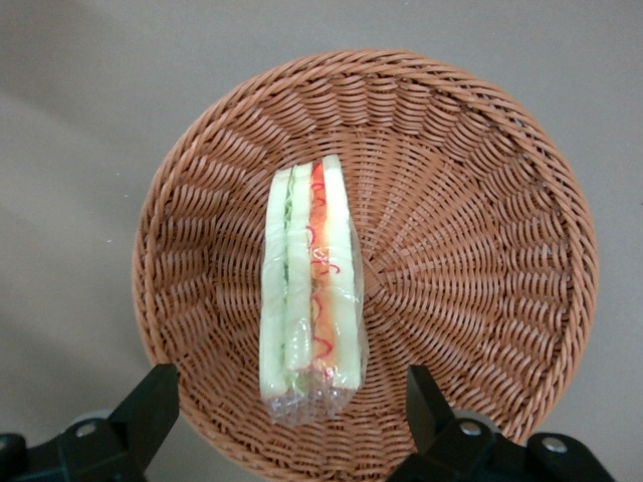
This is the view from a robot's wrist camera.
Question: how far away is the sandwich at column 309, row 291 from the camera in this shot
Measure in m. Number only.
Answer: 0.189

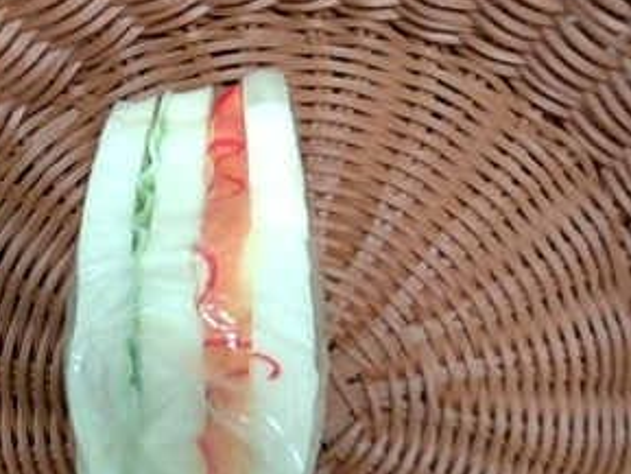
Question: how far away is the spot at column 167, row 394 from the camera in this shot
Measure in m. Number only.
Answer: 0.152

